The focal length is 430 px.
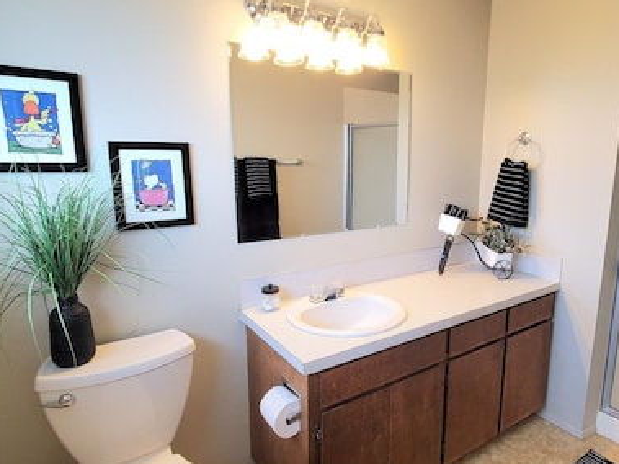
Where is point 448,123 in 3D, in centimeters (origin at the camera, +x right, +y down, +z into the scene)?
(76, -59, 223)

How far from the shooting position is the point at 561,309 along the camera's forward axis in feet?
6.84

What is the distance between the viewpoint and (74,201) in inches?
57.1

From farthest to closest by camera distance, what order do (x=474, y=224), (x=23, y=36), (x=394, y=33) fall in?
(x=474, y=224) > (x=394, y=33) > (x=23, y=36)

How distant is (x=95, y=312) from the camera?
158 cm

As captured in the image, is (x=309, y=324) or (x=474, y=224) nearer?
(x=309, y=324)

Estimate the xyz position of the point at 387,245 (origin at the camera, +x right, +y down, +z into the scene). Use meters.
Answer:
(0.42, 0.07, 2.17)

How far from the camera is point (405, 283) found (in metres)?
2.13

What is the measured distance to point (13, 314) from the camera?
1498mm

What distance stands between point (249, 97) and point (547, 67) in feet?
4.87

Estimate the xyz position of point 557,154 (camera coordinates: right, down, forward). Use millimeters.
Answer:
(1260, -393, 2008)

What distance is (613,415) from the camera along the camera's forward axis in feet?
6.72

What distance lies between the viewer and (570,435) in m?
2.09

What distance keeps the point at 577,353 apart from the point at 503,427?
1.77ft

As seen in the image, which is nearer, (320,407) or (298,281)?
(320,407)

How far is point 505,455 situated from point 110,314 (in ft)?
6.19

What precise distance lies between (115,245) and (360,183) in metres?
1.08

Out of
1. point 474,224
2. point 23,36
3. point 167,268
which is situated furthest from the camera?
point 474,224

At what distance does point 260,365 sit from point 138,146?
37.0 inches

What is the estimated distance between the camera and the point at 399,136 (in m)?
2.13

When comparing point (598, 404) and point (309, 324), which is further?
point (598, 404)

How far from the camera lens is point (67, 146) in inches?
57.4

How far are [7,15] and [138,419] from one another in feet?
4.23
